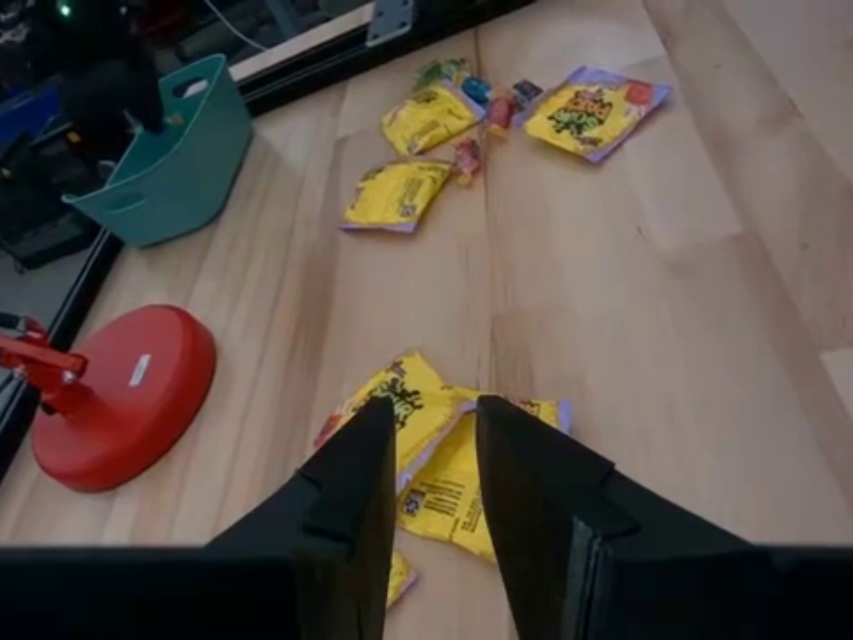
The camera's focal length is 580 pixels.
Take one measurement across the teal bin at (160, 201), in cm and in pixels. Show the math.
Physical span ≈ 19.3 cm
Edge pixels: (116, 236), (237, 89)
Span in the image = √((237 − 116)² + (236 − 89)²) = 190 px
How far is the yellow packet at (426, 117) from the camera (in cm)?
48.0
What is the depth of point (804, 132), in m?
0.316
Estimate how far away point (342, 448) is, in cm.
8.2
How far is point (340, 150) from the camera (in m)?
0.526
